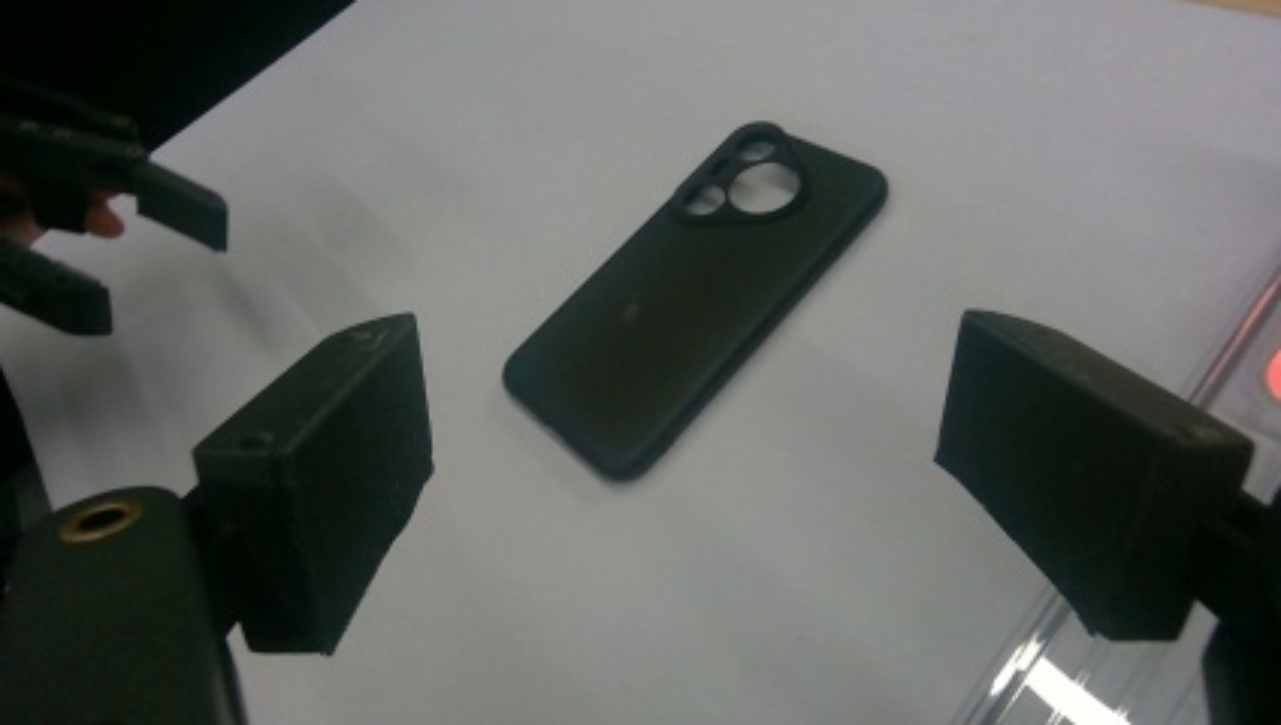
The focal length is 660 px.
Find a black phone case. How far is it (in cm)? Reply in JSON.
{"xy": [696, 297], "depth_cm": 25.4}
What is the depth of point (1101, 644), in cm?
16.9
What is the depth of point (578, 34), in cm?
39.6
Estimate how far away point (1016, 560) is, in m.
0.185
